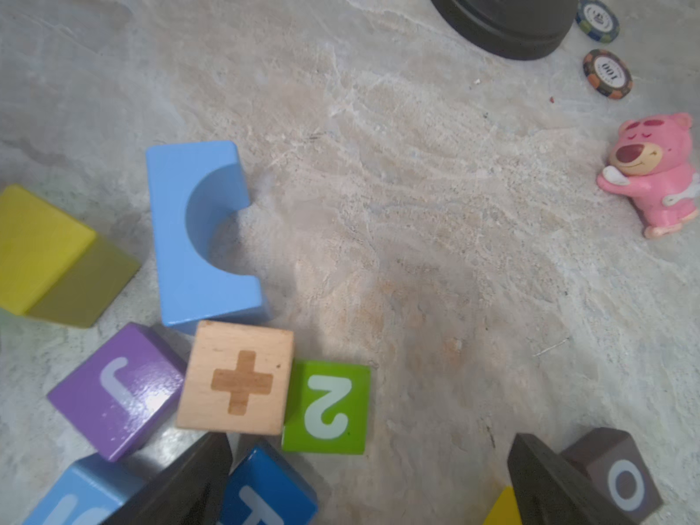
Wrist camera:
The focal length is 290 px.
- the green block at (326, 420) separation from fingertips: 2 cm.
